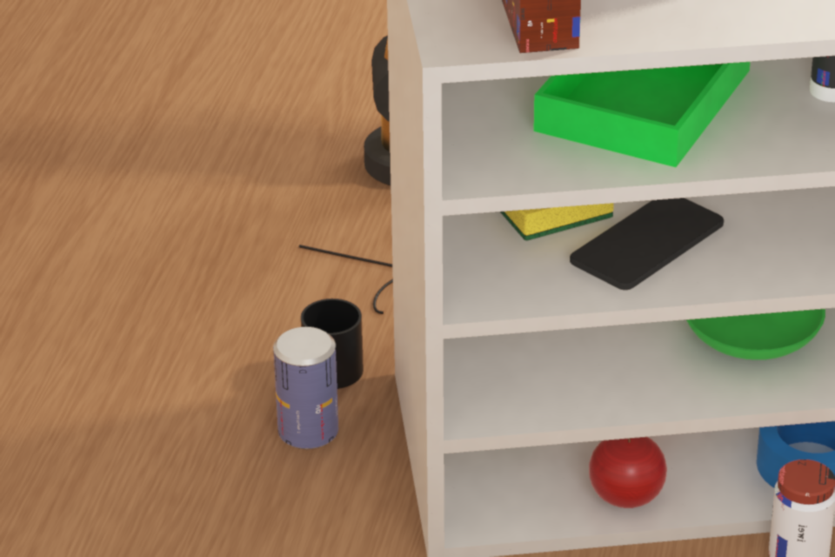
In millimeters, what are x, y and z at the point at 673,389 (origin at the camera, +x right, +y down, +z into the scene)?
(259, 112, 2467)

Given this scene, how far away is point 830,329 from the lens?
254.6 cm

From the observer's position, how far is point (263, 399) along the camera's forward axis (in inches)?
106.95

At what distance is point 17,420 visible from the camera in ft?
8.826

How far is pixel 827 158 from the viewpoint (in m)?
2.289

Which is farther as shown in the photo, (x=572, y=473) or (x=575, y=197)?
(x=572, y=473)

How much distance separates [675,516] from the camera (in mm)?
2524

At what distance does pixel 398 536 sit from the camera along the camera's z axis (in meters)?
2.529

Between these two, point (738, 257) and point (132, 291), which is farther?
point (132, 291)

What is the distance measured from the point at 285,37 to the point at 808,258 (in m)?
1.156

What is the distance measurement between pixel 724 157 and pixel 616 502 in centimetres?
41.3

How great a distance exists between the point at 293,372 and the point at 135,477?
0.207 meters

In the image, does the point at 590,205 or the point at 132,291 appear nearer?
the point at 590,205

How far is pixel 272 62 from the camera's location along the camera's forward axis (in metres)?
3.311

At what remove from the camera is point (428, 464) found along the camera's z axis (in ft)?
7.940

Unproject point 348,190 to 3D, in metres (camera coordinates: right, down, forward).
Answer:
(-0.086, -0.110, 3.055)

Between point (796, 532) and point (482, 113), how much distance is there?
0.525m

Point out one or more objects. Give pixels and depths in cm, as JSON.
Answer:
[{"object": "can", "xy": [306, 387], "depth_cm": 259.0}, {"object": "phone", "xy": [646, 241], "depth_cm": 241.7}]
